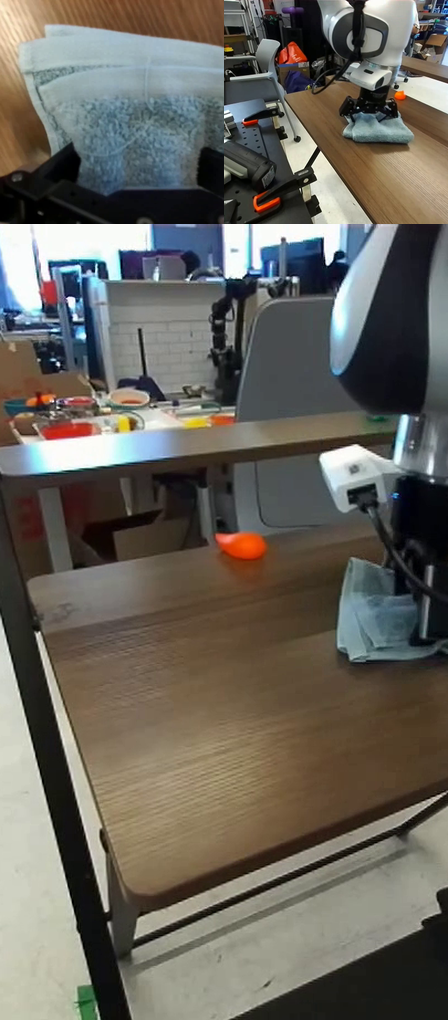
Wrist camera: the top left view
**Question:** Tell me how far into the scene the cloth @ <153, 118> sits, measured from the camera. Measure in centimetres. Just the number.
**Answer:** 13.1

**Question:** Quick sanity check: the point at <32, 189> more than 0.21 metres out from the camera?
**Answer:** no

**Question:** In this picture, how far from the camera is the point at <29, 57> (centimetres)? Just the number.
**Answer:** 12.5

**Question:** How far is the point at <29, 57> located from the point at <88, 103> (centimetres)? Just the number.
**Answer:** 4.2

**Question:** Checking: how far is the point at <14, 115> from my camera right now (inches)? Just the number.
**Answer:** 5.4

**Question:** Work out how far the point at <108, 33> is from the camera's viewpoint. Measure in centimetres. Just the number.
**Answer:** 12.2

